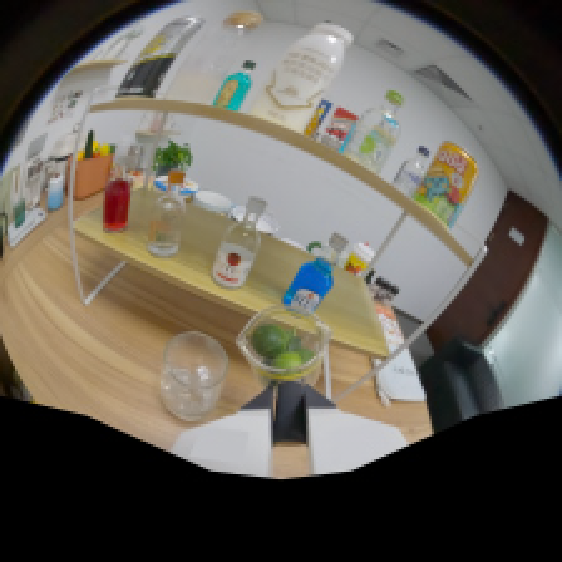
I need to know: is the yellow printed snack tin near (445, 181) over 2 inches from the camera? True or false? true
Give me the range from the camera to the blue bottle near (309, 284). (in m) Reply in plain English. The estimated depth of the blue bottle near (309, 284) from the camera is 0.225 metres.
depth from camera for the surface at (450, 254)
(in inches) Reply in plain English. The distance from the camera to the surface at (450, 254) is 80.3 inches.
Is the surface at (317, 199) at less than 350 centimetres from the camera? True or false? true
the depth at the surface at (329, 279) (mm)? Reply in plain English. The surface at (329, 279) has a depth from the camera of 229 millimetres.
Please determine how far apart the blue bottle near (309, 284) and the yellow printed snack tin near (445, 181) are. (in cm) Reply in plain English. The distance of the blue bottle near (309, 284) from the yellow printed snack tin near (445, 181) is about 18.1 centimetres.
